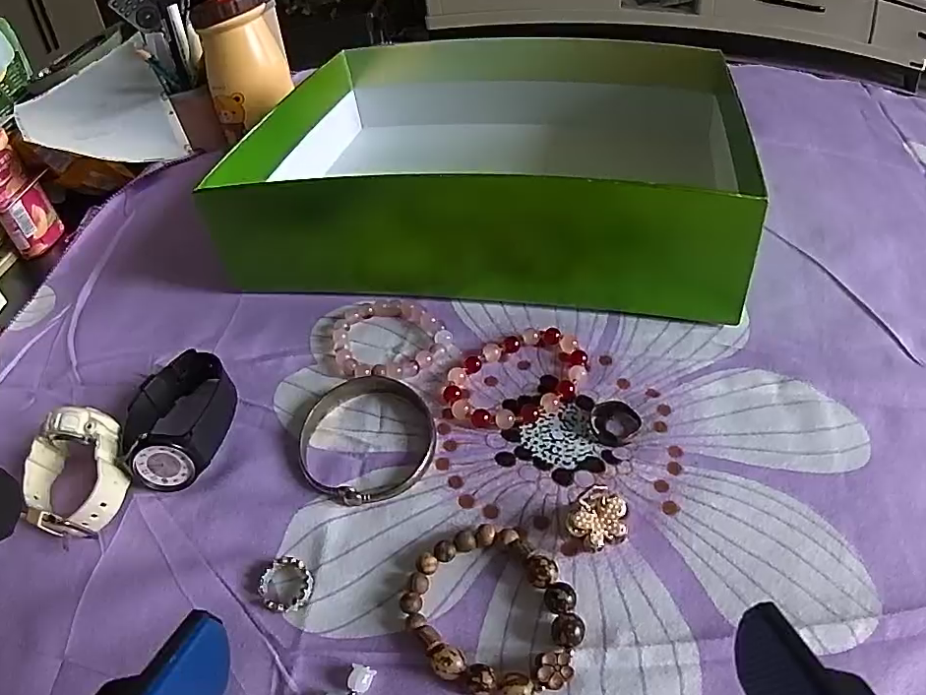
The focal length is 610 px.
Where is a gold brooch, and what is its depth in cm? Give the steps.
Position in the image: (594, 516)
Endpoints: (577, 500), (625, 538)
Size in pixels = sqrt((625 - 577)^2 + (538 - 500)^2) = 61 px
Actual size ≈ 2.2 cm
Depth = focal length * actual size / size in pixels = 610 * 2.2 / 61 = 22.0 cm
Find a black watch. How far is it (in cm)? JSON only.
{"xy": [179, 392], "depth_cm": 28.2}
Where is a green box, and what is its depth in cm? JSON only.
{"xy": [551, 139], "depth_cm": 39.1}
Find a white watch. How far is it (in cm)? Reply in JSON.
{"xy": [64, 427], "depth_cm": 23.0}
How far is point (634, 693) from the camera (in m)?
0.184
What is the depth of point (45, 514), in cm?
22.7
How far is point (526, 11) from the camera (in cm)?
151.3
